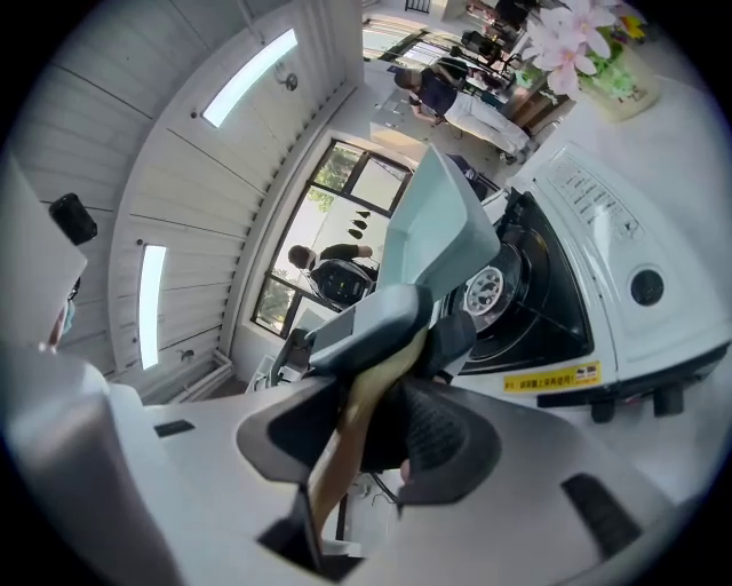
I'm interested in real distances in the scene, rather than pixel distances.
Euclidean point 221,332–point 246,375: 3.1 ft
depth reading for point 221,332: 8.1 ft
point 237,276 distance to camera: 7.8 ft
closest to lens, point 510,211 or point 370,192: point 510,211
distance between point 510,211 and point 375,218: 9.0 ft
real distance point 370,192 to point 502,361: 10.0 ft
